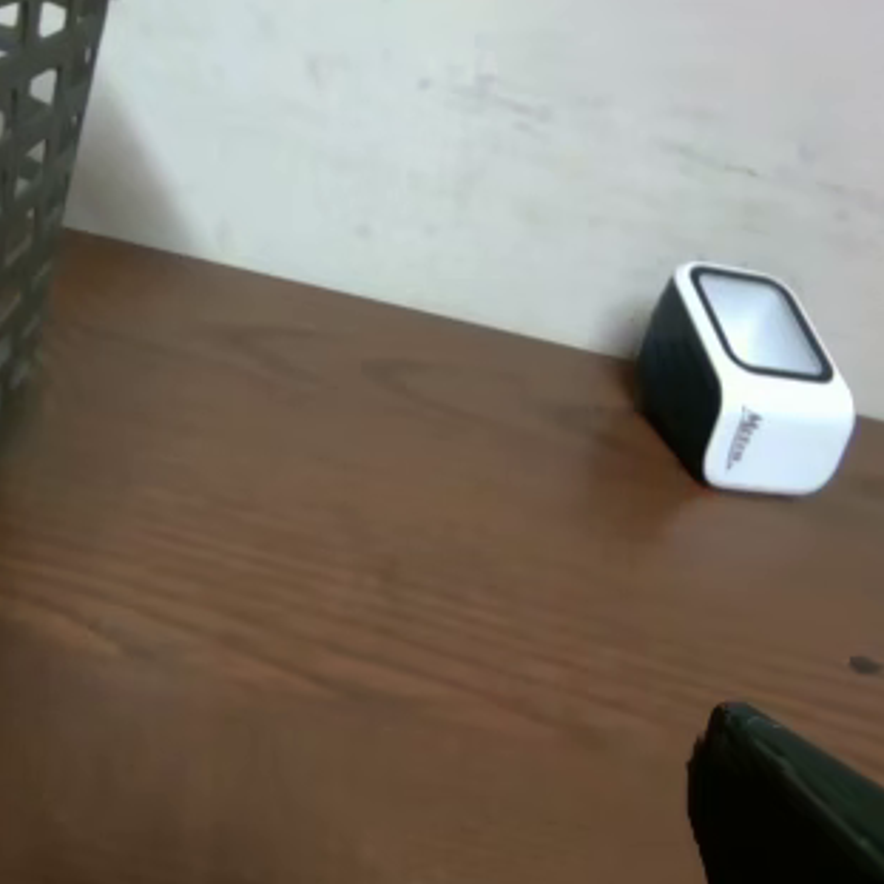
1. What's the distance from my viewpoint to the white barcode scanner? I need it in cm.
48.9 centimetres
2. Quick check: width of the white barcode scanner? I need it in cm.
12.5 centimetres
